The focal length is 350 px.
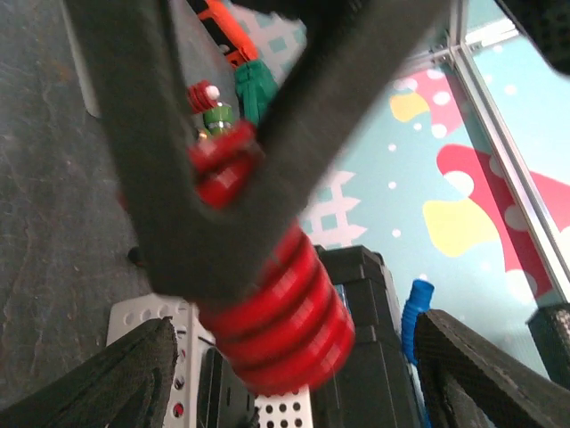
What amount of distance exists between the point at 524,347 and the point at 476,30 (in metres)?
0.573

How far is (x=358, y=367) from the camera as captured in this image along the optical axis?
0.360 meters

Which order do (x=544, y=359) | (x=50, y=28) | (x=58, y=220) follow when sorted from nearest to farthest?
(x=58, y=220)
(x=50, y=28)
(x=544, y=359)

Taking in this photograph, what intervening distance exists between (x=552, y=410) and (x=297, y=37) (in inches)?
27.18

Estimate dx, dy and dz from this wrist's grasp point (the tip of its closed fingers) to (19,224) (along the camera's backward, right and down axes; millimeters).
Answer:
(-112, -161, -26)

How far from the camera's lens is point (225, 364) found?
32.3 centimetres

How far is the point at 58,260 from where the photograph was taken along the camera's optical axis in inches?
8.87

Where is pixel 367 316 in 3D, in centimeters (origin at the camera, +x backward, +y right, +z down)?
(-37.9, 9.3, 11.3)

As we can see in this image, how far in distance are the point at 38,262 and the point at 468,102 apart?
2.323 feet

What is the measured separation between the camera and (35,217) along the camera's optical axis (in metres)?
0.218

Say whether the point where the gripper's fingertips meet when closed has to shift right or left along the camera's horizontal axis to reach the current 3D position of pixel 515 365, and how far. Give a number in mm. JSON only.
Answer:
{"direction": "right", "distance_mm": 41}

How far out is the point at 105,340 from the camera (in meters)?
0.244

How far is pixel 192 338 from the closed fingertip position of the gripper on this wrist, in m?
0.131

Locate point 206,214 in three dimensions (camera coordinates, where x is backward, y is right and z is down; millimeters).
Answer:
(-50, -11, 0)

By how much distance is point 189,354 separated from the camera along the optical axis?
20.5cm

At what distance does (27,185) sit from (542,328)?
1.601ft

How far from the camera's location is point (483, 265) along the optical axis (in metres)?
0.548

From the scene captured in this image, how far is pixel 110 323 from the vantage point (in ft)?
0.801

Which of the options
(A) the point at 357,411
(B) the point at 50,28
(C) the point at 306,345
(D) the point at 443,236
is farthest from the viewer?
(D) the point at 443,236

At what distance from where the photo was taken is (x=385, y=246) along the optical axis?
612mm

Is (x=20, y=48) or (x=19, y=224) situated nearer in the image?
(x=19, y=224)

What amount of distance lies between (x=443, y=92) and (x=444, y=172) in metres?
0.175

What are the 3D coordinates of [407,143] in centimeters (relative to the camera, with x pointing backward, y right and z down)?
(-66.4, 24.0, -13.4)

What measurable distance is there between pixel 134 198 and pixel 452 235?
24.19 inches

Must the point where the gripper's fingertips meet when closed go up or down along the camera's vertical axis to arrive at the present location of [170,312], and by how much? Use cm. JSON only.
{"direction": "down", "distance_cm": 3.2}

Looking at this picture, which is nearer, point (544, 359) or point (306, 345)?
point (306, 345)

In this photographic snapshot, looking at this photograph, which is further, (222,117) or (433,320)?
(222,117)
